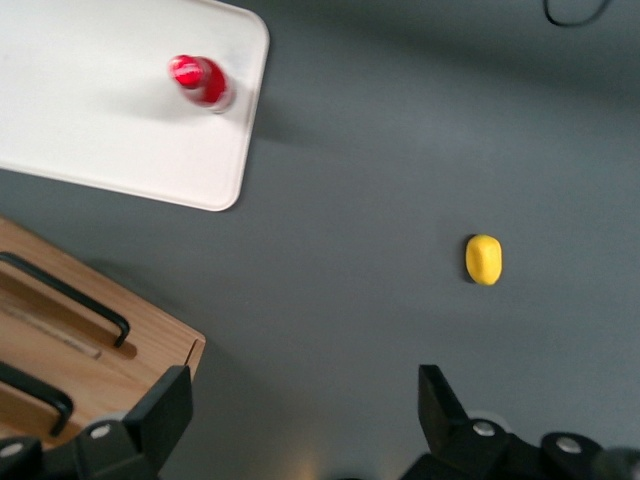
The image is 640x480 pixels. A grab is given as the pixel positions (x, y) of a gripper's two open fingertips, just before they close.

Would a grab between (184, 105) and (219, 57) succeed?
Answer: Yes

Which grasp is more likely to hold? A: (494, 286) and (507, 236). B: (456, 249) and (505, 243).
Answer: B

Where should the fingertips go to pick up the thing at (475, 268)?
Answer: [[471, 282], [488, 231]]

